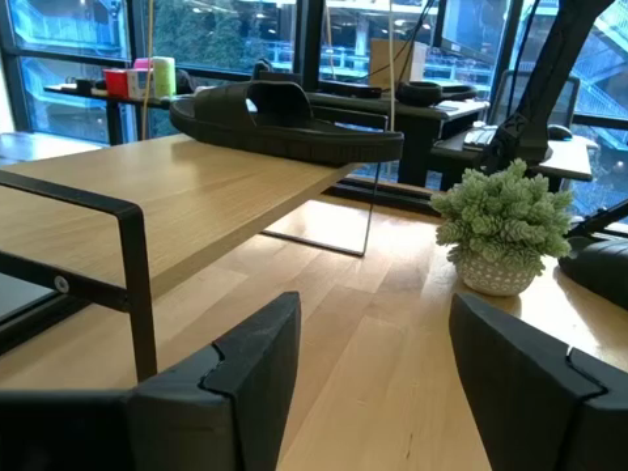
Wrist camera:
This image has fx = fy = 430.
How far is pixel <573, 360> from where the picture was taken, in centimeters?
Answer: 6.6
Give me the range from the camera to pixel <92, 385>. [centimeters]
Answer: 31.7
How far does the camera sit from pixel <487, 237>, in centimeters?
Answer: 44.5
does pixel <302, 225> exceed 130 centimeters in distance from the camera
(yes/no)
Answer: no
